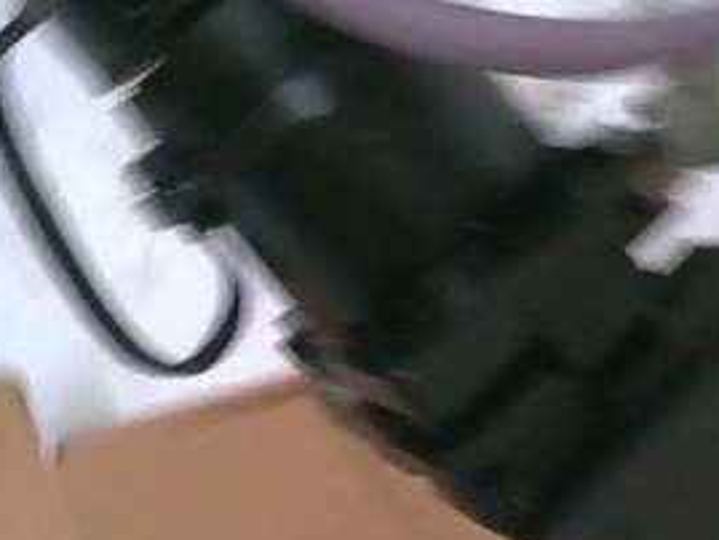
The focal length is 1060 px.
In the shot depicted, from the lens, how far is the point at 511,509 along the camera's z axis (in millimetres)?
161

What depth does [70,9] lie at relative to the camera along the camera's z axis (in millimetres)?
164

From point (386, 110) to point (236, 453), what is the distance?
0.173 m

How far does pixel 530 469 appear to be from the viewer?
160 mm

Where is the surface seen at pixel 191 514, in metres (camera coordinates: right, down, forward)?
(-0.047, 0.069, 0.298)

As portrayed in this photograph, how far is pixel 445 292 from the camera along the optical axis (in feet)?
0.517

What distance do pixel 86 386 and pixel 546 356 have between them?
0.254 metres

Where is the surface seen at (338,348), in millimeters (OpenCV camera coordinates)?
(-3, 13, 176)

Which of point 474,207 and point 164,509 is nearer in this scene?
point 474,207

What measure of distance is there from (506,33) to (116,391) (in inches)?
10.98

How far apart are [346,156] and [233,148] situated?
1.7cm

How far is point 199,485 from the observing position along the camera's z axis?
30.5cm

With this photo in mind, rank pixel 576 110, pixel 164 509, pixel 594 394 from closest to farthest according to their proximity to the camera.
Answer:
pixel 594 394 < pixel 164 509 < pixel 576 110

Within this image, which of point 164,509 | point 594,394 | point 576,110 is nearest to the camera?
point 594,394

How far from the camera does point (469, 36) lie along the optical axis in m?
0.128

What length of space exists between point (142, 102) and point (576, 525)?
0.094 m

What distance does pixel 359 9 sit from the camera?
0.131 metres

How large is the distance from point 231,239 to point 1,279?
0.835 feet

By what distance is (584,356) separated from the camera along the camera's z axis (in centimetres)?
15.6

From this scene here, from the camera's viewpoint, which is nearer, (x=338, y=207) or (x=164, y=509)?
(x=338, y=207)

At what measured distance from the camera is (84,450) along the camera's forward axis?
30.8 centimetres

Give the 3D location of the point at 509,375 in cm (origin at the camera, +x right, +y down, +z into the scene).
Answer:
(2.3, 1.6, 15.6)
